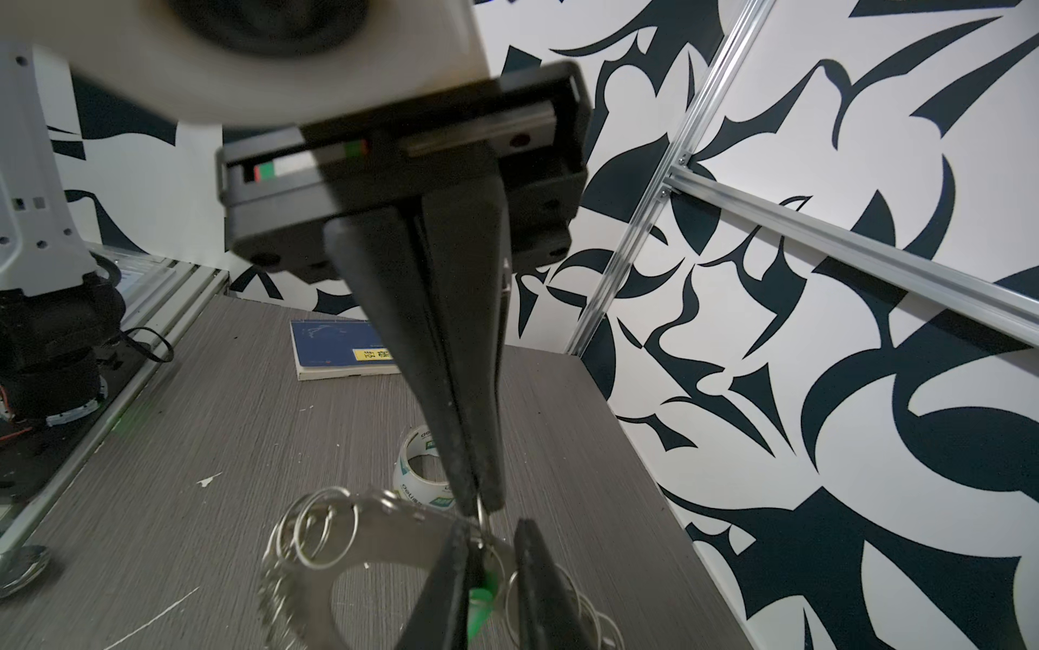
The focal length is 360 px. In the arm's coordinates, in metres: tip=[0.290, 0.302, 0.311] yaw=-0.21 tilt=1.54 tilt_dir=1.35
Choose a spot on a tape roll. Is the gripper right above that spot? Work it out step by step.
Tape roll: pixel (409, 486)
Where the gripper would land: below the picture
Offset right in the picture ≈ 0.001 m
Offset up in the picture ≈ 0.218 m
Picture right, in the arm's axes = (cos(yaw), sin(yaw)) = (cos(-0.21), sin(-0.21)) = (0.978, -0.208)
Picture up, in the arm's axes = (-sin(yaw), cos(yaw)) = (0.208, 0.978)
Move = offset right * picture right + offset up * picture up = 0.001 * (0.978, -0.208) + 0.218 * (0.208, 0.978) = (0.046, 0.213) m
New position = tip + move = (0.290, 0.302) + (0.046, 0.213) = (0.336, 0.515) m
Length of the move = sqrt(0.046^2 + 0.213^2) = 0.218 m
Lined up (within 0.02 m)? 0.218 >= 0.02, so no
